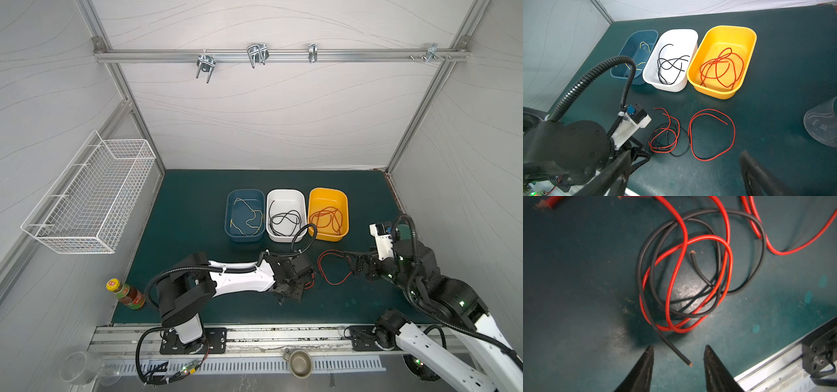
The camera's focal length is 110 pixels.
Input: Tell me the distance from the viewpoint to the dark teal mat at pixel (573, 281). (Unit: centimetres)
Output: 8.4
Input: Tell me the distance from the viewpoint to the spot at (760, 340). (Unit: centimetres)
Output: 14.5
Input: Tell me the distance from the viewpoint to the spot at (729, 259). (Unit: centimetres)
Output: 10.5
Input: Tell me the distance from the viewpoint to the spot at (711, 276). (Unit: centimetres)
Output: 10.9
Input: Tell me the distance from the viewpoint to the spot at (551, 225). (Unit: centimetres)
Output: 7.4
